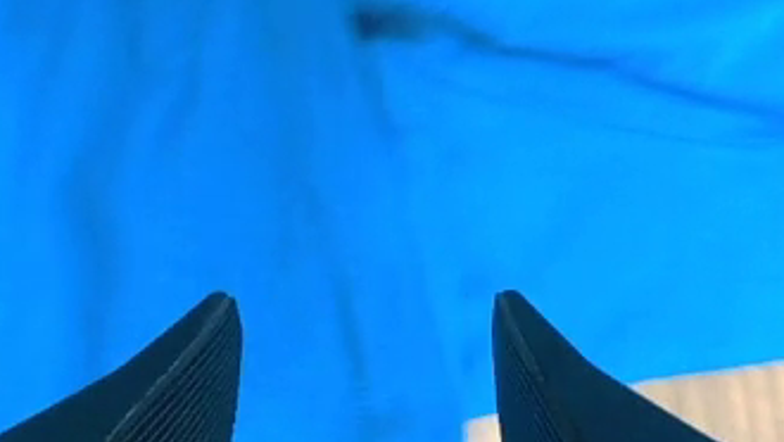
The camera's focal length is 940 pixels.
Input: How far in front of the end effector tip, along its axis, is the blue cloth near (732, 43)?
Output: ~10 centimetres
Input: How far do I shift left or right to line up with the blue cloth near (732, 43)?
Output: 9 centimetres to the right
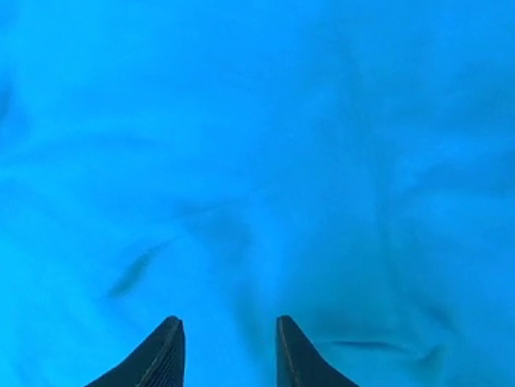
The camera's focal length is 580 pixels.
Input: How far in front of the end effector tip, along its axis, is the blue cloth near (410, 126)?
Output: ~5 centimetres
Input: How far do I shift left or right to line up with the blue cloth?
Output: 5 centimetres to the right
